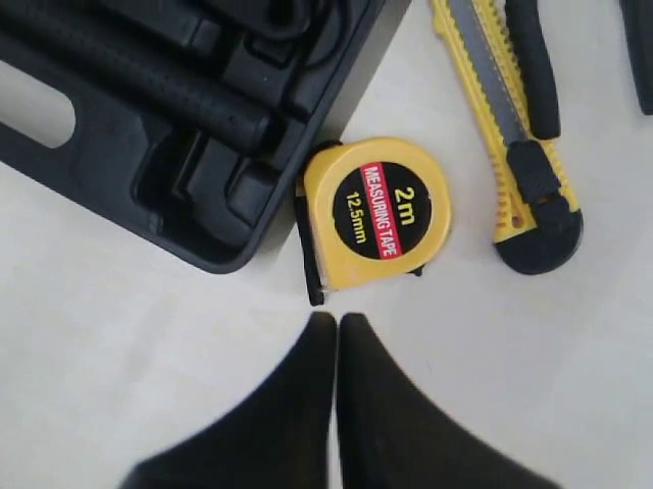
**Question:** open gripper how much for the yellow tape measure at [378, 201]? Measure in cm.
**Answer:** 6.5 cm

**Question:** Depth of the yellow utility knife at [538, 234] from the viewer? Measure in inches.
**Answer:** 8.3 in

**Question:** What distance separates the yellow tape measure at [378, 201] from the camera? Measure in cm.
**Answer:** 20.8 cm

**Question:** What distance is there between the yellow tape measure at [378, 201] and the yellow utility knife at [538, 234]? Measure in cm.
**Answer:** 6.9 cm

